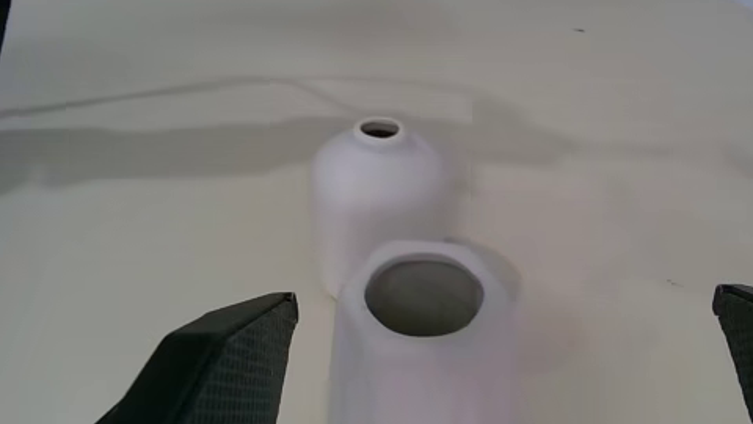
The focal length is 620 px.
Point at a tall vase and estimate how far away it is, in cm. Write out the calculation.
Position in the image: (381, 184)
Edge pixels: (315, 226), (442, 157)
Size in pixels = sqrt((442 - 315)^2 + (226 - 157)^2) = 145 px
Physical size ≈ 7.4 cm
Depth = focal length * physical size / size in pixels = 620 * 7.4 / 145 = 31.6 cm
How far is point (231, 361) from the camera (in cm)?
7.6
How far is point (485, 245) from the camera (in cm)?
38.4
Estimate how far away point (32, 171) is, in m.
0.40
